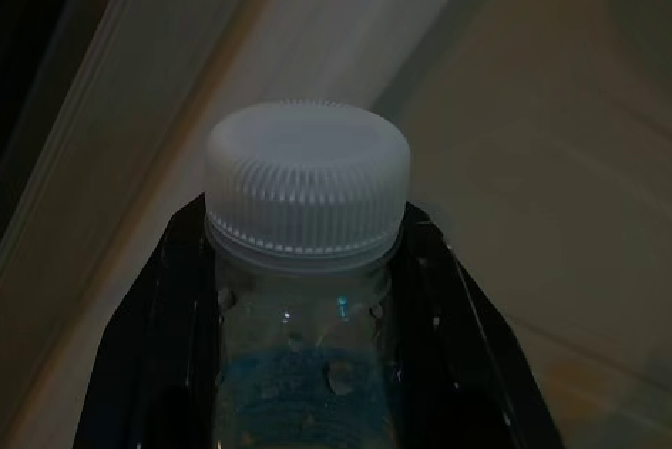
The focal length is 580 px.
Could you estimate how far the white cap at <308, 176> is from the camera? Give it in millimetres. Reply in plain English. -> From where the picture was taken, the white cap at <308, 176> is about 69 millimetres away.
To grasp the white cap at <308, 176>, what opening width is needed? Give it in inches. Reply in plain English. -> The estimated width of the white cap at <308, 176> is 1.0 inches.
